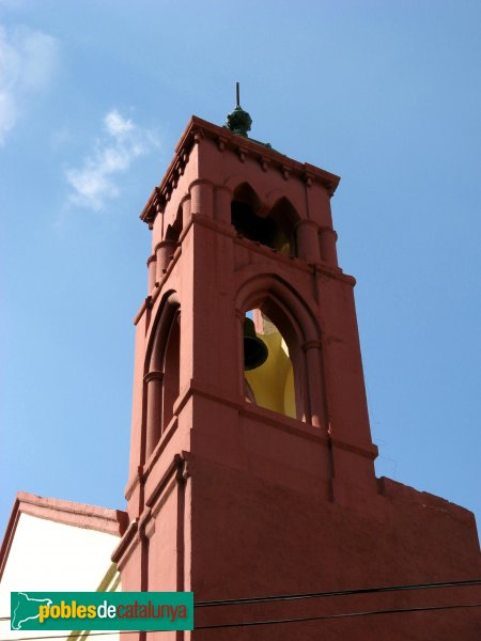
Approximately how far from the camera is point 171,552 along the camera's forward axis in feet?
38.8

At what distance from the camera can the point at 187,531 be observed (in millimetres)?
11719

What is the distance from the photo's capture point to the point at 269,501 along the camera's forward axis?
12.5m

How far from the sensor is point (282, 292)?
1534cm

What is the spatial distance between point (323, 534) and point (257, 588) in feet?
3.98

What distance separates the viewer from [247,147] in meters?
16.9

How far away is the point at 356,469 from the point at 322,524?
106cm

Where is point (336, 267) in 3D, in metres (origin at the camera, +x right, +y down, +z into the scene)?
(1.21, -0.67, 16.08)

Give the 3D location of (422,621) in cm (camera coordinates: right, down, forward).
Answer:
(180, 297, 1255)

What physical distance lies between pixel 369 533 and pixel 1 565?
18.2ft

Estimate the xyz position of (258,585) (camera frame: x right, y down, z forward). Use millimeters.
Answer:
(163, 2451, 11719)

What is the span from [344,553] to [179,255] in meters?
4.45

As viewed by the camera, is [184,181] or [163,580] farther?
[184,181]

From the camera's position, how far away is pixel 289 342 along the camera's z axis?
50.2ft

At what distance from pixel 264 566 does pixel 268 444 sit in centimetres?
163

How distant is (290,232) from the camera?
16875 millimetres

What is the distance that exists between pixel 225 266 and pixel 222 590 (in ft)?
14.9

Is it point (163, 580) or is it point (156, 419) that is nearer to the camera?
point (163, 580)

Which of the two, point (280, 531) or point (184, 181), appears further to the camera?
point (184, 181)

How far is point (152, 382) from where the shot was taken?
15.1m

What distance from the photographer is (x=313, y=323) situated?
49.8 ft
